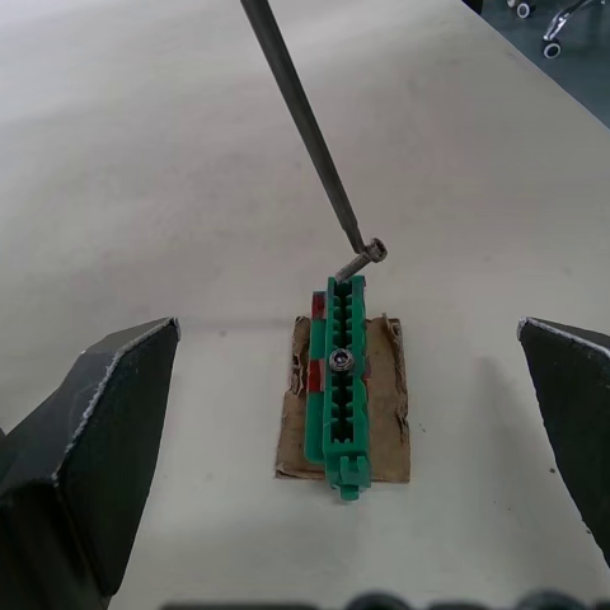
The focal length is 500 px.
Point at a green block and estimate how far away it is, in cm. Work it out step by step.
Location: (338, 393)
Edges: (331, 277), (338, 489)
Size in the image = sqrt((338 - 331)^2 + (489 - 277)^2) = 212 px
Physical size: about 4.7 cm
Depth = focal length * physical size / size in the image = 500 * 4.7 / 212 = 11.1 cm
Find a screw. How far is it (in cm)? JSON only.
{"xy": [375, 253], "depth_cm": 11.1}
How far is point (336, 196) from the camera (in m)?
0.095
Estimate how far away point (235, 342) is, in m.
0.134
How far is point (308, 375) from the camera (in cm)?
11.2
